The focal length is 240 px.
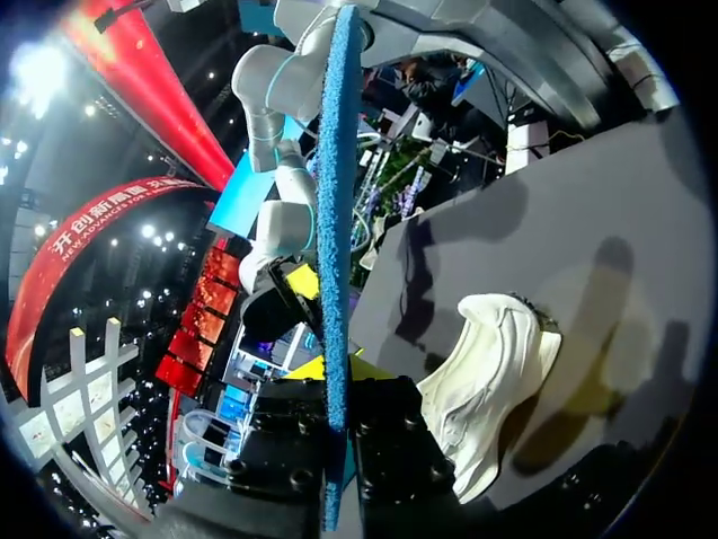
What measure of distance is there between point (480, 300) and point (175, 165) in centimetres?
570.3

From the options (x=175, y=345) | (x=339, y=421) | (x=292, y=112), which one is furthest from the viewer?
(x=175, y=345)

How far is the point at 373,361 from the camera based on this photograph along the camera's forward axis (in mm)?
621

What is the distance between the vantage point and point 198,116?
305.6 centimetres

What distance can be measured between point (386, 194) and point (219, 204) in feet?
5.713

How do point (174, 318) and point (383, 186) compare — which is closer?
point (383, 186)

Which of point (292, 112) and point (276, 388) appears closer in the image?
point (276, 388)

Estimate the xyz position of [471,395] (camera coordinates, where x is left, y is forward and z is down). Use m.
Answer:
(-0.097, 0.167, 0.107)

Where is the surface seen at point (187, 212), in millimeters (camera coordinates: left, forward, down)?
(4183, 4632, -1401)

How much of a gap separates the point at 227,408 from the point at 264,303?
6451 millimetres

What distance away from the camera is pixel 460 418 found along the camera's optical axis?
0.526 feet

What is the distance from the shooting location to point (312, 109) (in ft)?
1.102

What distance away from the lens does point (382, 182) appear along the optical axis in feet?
8.041

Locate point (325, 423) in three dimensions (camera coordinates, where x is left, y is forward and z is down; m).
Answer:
(0.011, 0.067, 0.051)

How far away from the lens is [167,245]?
14.437ft

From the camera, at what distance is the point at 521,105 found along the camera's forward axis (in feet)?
2.001

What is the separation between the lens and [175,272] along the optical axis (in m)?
5.135

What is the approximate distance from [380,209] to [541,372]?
2.330m

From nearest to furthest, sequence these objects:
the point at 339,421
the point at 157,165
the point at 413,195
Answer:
the point at 339,421 < the point at 413,195 < the point at 157,165

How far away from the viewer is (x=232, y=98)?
13.694 feet

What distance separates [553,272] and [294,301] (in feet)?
1.117

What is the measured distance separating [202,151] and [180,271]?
3544 mm

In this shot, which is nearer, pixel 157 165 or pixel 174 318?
pixel 157 165
